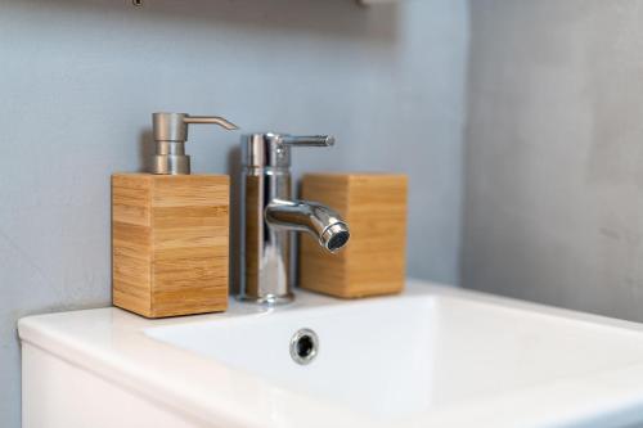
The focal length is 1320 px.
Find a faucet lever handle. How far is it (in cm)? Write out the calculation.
Location: (307, 140)
Endpoints: (279, 140), (333, 140)
Apparent size = 333 - 279 = 54 px
Real size ~ 4.7 cm
Depth = focal length * real size / apparent size = 1320 * 4.7 / 54 = 114.9 cm
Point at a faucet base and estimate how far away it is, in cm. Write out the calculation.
Location: (268, 300)
Endpoints: (237, 298), (293, 300)
Apparent size = sqrt((293 - 237)**2 + (300 - 298)**2) = 56 px
Real size ~ 5.1 cm
Depth = focal length * real size / apparent size = 1320 * 5.1 / 56 = 120.2 cm
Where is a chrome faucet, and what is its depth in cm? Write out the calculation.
Location: (278, 217)
Endpoints: (274, 303), (280, 134)
Apparent size = sqrt((280 - 274)**2 + (303 - 134)**2) = 169 px
Real size ~ 15.2 cm
Depth = focal length * real size / apparent size = 1320 * 15.2 / 169 = 118.7 cm
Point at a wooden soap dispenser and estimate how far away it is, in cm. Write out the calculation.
Location: (171, 229)
Endpoints: (166, 314), (176, 113)
Apparent size = sqrt((176 - 166)**2 + (314 - 113)**2) = 201 px
Real size ~ 16.8 cm
Depth = focal length * real size / apparent size = 1320 * 16.8 / 201 = 110.3 cm
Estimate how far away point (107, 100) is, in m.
1.14
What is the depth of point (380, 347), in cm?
120.2
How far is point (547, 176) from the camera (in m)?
1.30
